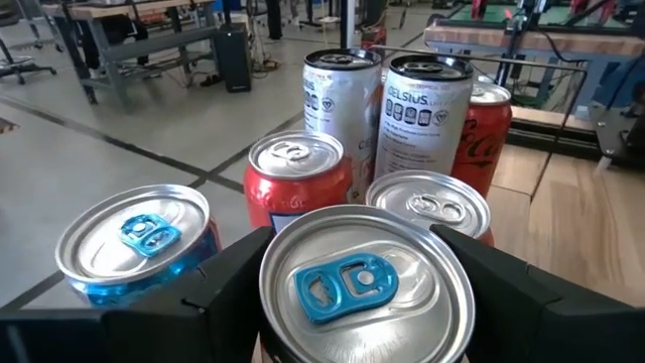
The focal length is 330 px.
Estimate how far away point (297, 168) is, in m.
0.18
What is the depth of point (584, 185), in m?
0.44
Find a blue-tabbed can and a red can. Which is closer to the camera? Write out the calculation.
Blue-tabbed can: pixel (136, 242), depth ≈ 11.1 cm
Red can: pixel (297, 176), depth ≈ 17.2 cm
Comparison: 11.1 < 17.2
Closer to the camera: blue-tabbed can
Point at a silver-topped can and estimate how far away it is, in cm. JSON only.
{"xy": [428, 206], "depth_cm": 14.8}
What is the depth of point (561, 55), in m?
1.29
